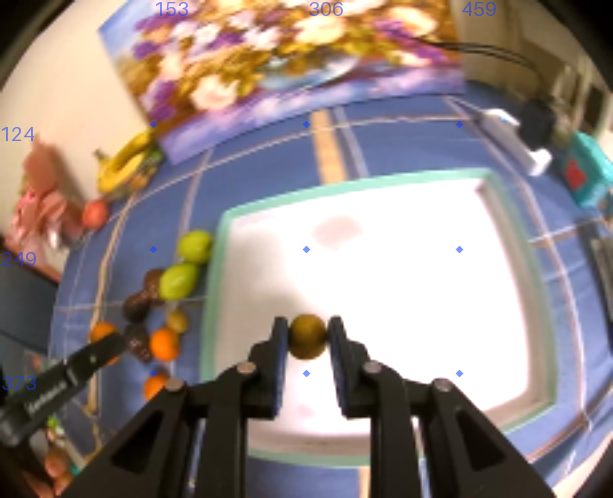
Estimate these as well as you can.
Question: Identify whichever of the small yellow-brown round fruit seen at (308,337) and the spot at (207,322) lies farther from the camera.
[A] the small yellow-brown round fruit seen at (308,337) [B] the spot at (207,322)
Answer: [B] the spot at (207,322)

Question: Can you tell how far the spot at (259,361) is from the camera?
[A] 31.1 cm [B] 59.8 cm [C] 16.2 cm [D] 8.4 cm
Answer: [D] 8.4 cm

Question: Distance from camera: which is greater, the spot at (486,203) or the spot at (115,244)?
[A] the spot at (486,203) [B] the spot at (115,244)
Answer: [B] the spot at (115,244)

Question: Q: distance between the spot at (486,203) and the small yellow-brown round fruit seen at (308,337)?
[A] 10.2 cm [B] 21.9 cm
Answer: [B] 21.9 cm

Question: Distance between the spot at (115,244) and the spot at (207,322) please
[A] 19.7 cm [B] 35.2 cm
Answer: [B] 35.2 cm

